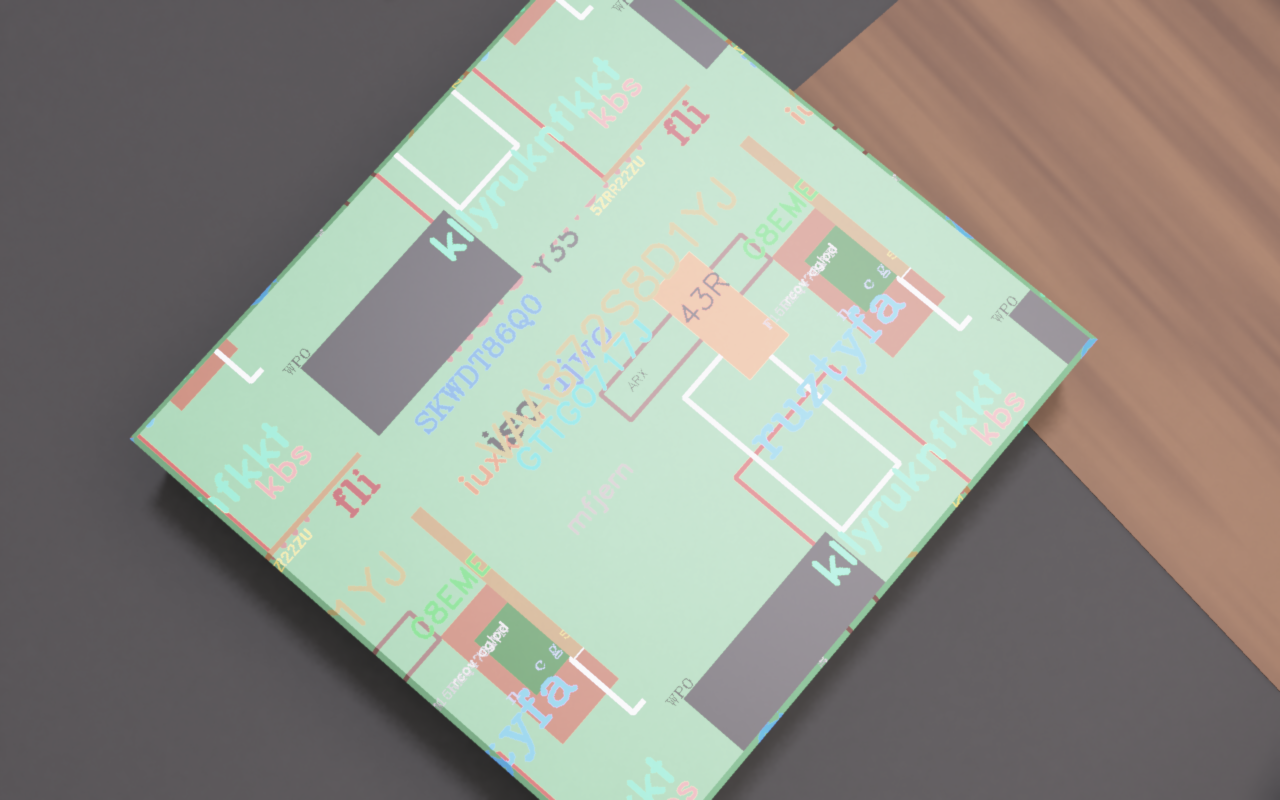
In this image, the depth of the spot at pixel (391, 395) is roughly 27.6 centimetres.
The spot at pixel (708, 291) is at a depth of 27.8 centimetres.
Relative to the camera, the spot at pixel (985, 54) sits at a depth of 31.0 centimetres.
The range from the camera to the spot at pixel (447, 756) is 29.2 centimetres.
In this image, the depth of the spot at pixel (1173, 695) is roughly 29.3 centimetres.
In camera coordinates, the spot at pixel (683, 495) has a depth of 27.3 centimetres.
